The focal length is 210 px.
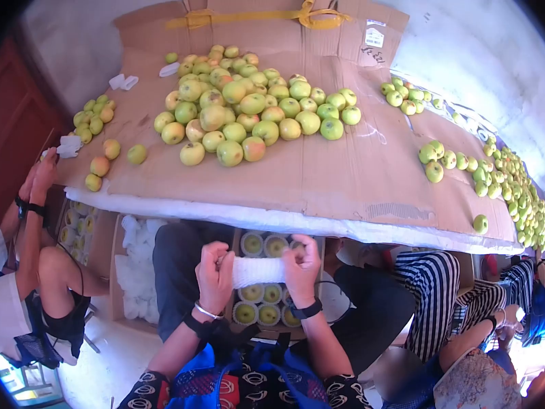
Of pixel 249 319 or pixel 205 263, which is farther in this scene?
pixel 249 319

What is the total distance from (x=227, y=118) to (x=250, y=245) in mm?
401

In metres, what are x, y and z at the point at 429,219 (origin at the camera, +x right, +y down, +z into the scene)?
(0.434, 0.038, 0.458)

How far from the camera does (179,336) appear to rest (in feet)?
0.940

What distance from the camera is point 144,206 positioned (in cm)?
44.4

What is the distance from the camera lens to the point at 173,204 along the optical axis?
44.8 cm

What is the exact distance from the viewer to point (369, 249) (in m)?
0.825

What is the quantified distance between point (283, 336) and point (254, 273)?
0.247 m

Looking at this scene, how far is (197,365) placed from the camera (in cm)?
25.3

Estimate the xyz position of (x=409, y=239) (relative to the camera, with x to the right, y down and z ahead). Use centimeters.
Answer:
(35.2, 8.7, 44.7)

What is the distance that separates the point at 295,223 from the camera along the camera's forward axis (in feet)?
1.479

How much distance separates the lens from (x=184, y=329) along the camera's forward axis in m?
0.294

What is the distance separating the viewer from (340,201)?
46.3 cm

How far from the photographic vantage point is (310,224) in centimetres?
44.9

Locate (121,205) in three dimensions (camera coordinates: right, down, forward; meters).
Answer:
(-0.395, -0.001, 0.445)

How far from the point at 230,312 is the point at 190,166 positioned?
450 mm

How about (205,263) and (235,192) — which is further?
(235,192)

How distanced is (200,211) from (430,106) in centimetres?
109.1

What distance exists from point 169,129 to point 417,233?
27.68 inches

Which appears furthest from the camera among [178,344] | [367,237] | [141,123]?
[141,123]

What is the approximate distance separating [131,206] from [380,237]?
2.017 feet

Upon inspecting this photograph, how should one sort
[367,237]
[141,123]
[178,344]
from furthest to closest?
[141,123], [367,237], [178,344]

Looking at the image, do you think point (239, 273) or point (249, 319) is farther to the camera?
point (249, 319)
